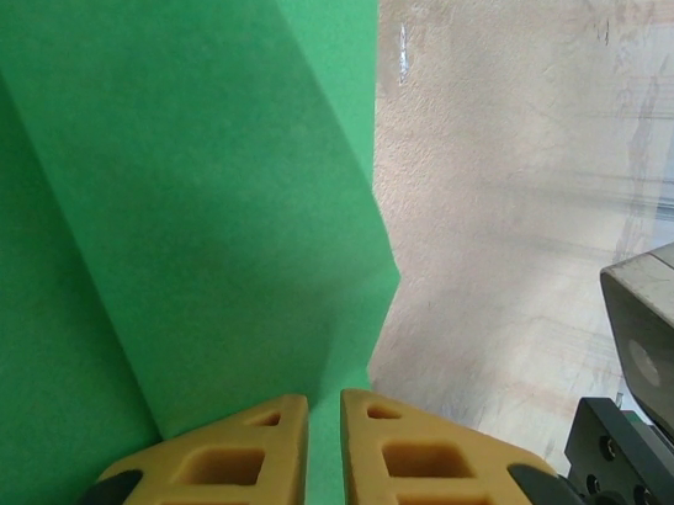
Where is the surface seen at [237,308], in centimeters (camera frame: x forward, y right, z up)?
(7.6, -1.6, -0.9)

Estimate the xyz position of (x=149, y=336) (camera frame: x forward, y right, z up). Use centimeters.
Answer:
(6.5, -2.6, -1.2)

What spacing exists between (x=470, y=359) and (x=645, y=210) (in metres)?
0.398

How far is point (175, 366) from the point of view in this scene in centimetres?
6.9

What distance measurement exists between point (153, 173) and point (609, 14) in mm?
249

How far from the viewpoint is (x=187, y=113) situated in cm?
6.2

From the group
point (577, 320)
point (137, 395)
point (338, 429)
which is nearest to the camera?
point (137, 395)

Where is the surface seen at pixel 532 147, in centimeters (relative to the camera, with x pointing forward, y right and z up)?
(18.1, 7.3, 3.9)

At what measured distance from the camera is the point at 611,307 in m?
0.109

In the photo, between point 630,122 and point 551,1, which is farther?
point 630,122

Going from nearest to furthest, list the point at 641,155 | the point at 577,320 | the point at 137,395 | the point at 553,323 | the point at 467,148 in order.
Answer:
1. the point at 137,395
2. the point at 467,148
3. the point at 553,323
4. the point at 577,320
5. the point at 641,155

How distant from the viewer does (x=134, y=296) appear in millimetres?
62

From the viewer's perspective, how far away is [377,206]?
10.8cm

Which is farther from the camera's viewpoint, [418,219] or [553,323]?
[553,323]

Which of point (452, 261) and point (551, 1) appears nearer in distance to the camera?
point (452, 261)

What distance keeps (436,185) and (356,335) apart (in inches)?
1.87

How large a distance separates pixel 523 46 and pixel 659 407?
11.1 centimetres

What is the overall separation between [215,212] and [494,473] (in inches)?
2.03

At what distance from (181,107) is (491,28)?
10.6 cm

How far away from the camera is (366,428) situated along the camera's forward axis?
0.249 ft

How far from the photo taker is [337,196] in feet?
0.297

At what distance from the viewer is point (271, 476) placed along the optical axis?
2.49 inches

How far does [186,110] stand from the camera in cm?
6.2
